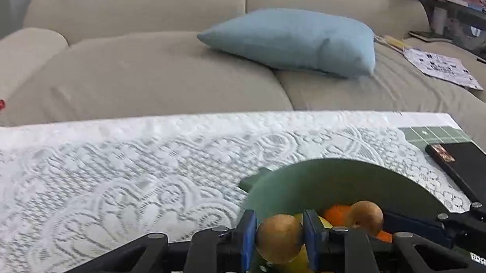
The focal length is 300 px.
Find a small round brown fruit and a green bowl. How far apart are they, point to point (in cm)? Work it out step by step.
Small round brown fruit: at (280, 233), depth ≈ 13.0 cm
Green bowl: at (321, 183), depth ≈ 28.8 cm
Difference across the image ≈ 4.0 cm
Depth difference = 28.8 - 13.0 = 15.8 cm
Distance = sqrt(difference across the image^2 + depth difference^2) = sqrt(4.0^2 + 15.8^2) = 16.3 cm
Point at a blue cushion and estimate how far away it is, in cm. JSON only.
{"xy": [276, 38], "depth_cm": 68.2}
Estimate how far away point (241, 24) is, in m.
0.704
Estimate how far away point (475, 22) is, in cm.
124.2
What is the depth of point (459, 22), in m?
1.346
